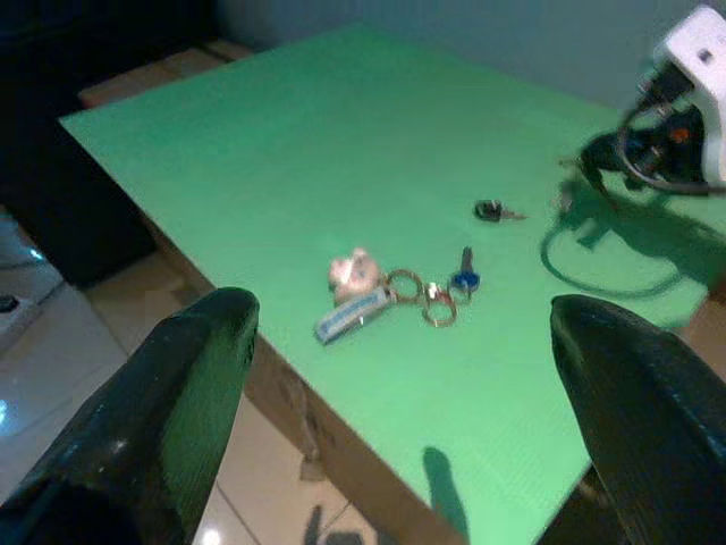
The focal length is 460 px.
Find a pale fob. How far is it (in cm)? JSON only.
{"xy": [354, 275], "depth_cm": 31.8}
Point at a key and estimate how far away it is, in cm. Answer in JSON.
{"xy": [465, 281], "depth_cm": 33.5}
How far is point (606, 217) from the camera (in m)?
0.391
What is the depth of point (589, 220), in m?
0.388
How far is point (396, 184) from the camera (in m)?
0.423
